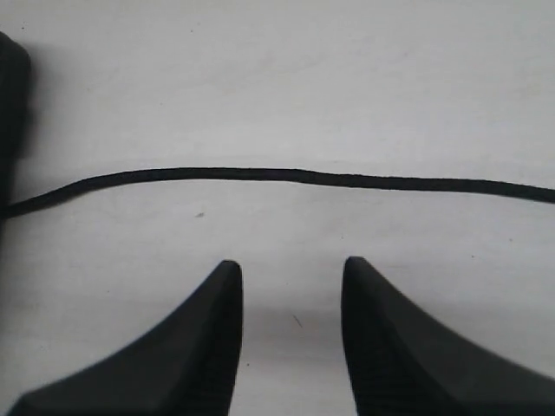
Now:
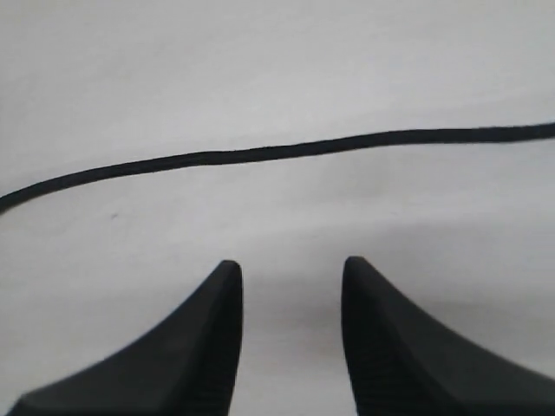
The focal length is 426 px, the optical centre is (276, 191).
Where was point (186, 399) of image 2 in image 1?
on the gripper
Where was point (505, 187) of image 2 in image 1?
out of view
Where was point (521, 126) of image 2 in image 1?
out of view
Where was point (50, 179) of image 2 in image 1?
[141, 170]
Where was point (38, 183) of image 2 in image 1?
[128, 171]
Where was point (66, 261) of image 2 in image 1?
[142, 250]
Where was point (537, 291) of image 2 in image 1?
out of view
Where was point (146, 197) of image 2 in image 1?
[236, 202]
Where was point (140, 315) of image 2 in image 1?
hidden
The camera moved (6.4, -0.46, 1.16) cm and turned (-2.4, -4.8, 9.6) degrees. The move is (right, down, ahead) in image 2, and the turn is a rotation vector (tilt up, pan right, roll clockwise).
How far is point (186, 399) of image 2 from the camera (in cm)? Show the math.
Match in image 1: it moves with the camera, so can't triangulate
Estimated depth ≈ 5.6 cm
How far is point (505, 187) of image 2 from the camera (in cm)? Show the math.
Match in image 1: out of view, so can't triangulate
Estimated depth ≈ 18.4 cm
